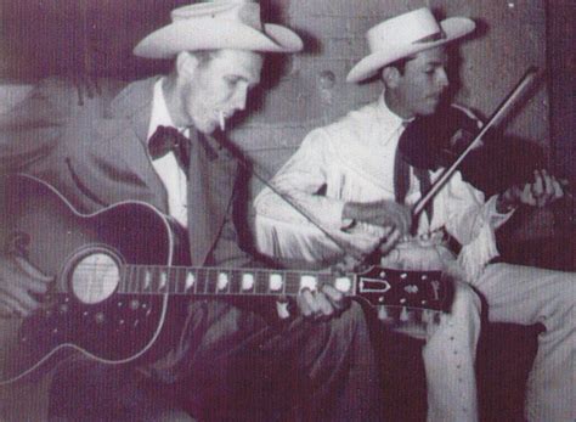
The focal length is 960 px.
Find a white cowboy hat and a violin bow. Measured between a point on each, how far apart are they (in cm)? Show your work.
White cowboy hat: pixel (407, 39), depth ~ 219.8 cm
Violin bow: pixel (479, 136), depth ~ 216.5 cm
Difference in the image plane ~ 27.6 cm
Depth difference = 219.8 - 216.5 = 3.3 cm
Straight-line distance = sqrt(difference in the image plane**2 + depth difference**2) = sqrt(27.6**2 + 3.3**2) = 27.8 cm
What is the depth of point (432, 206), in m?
2.19
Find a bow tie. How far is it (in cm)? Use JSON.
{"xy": [170, 145], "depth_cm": 213.1}
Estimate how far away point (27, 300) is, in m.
2.02
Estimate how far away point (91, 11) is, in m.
2.11
